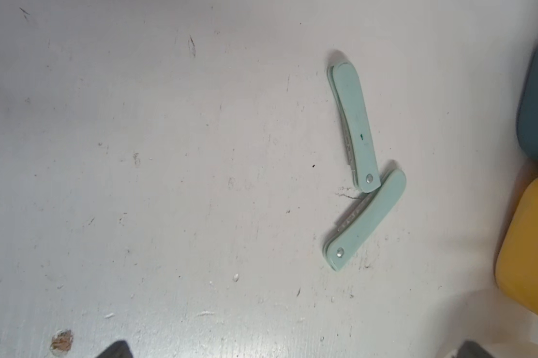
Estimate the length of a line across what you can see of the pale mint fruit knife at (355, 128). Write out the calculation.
Real size ≈ 9.9 cm
Edge pixels: (339, 62), (371, 191)
Size in pixels = √((371 − 339)² + (191 − 62)²) = 133 px
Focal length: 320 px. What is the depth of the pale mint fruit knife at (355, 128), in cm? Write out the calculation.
Depth = focal length × real size / size in pixels = 320 × 9.9 / 133 = 23.8 cm
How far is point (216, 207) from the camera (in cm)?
20.9
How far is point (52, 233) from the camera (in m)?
0.17
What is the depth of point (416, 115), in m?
0.30
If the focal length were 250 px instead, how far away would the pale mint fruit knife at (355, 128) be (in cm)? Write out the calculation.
Depth = focal length × real size / size in pixels = 250 × 9.9 / 133 = 18.6 cm
